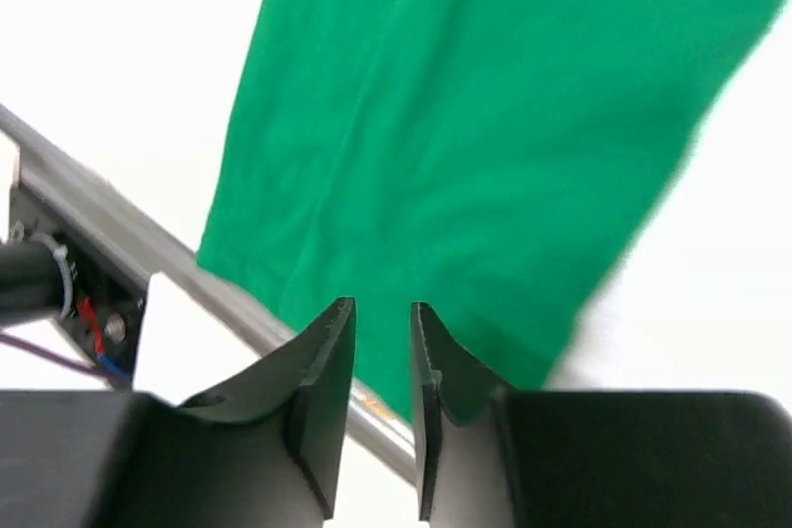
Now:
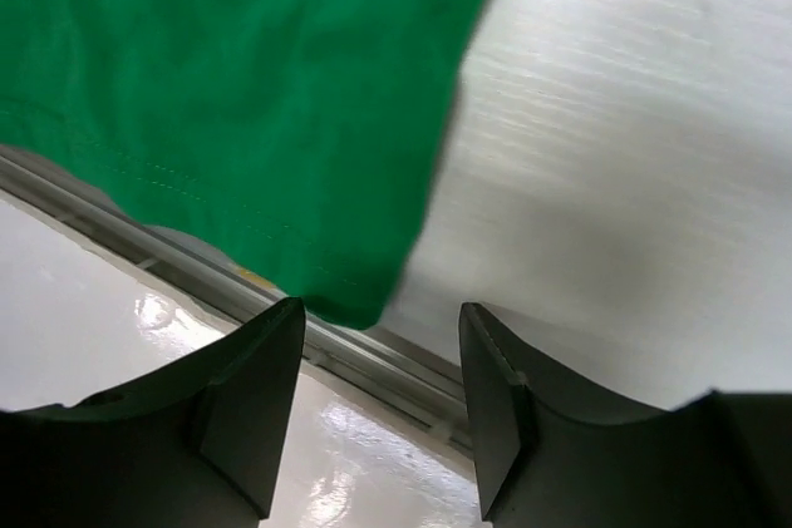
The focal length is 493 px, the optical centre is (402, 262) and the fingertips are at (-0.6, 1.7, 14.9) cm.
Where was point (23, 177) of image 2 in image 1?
[228, 312]
